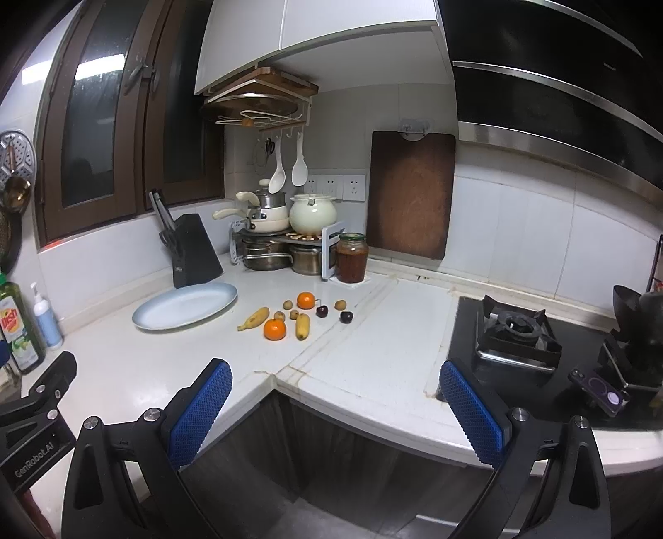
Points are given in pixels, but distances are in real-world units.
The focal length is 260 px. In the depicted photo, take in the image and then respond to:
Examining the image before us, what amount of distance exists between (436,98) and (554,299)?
735mm

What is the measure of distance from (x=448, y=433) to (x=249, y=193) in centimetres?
76.7

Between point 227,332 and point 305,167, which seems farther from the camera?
point 305,167

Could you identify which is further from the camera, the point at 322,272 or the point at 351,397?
the point at 322,272

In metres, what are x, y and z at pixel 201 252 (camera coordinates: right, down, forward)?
(-0.430, -0.105, 0.734)

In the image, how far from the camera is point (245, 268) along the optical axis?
3.020 feet

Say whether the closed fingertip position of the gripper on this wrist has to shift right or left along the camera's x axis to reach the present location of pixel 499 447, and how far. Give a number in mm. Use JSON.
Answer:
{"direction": "right", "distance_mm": 49}

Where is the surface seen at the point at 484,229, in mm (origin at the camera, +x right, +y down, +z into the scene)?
(452, -170, 668)

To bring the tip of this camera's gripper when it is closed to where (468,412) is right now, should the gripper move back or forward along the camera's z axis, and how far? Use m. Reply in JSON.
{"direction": "back", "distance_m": 0.051}

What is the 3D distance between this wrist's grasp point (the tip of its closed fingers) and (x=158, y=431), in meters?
0.093

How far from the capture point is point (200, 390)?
0.082 m

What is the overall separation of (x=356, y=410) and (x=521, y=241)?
2.207ft

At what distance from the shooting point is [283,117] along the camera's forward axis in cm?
68.8

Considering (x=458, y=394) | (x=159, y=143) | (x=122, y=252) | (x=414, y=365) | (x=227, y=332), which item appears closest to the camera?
(x=458, y=394)

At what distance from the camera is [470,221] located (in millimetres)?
685

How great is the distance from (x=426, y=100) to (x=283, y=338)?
0.795m

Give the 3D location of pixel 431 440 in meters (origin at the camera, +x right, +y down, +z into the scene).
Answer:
(0.136, 0.218, 0.294)

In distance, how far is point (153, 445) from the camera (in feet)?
0.163

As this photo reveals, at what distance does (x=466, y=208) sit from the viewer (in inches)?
26.67

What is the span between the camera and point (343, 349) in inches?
19.45

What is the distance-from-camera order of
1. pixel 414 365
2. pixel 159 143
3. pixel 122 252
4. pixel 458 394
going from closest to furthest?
1. pixel 458 394
2. pixel 414 365
3. pixel 122 252
4. pixel 159 143

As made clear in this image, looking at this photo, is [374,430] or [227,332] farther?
[227,332]

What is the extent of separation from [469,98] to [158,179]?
3.195 feet

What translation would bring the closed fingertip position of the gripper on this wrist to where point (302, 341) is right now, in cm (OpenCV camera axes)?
(-6.9, 8.0, 38.8)

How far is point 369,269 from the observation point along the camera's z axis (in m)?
0.915

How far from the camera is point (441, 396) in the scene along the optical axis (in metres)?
0.369

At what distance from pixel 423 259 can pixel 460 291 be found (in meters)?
0.162
